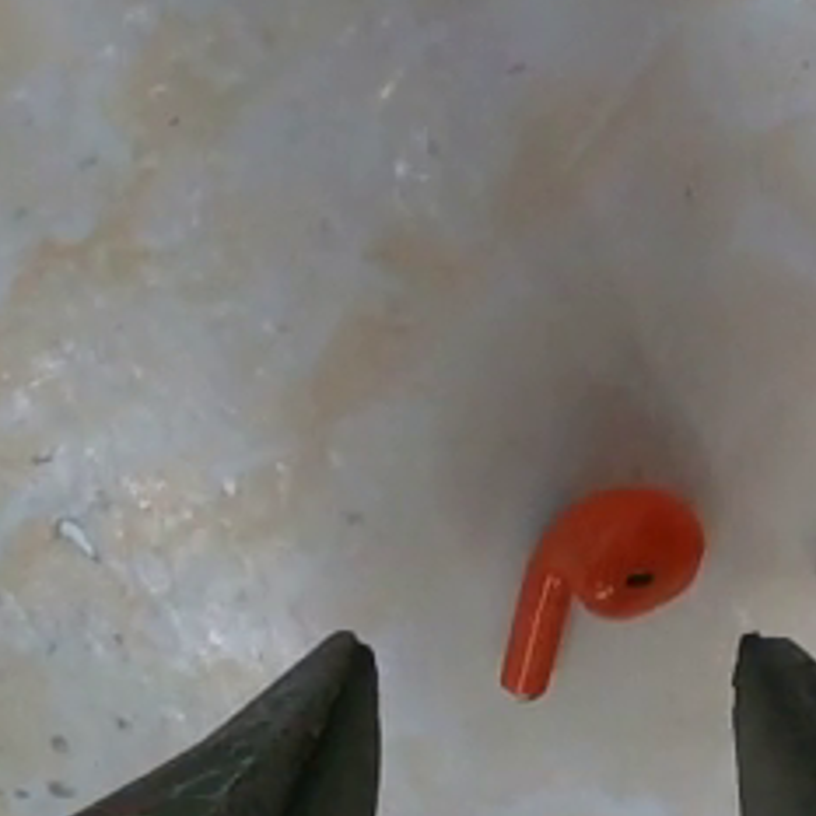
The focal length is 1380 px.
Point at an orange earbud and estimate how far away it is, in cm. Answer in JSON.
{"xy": [625, 551], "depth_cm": 15.5}
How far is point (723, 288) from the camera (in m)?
0.150
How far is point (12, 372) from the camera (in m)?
0.161
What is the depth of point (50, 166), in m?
0.151
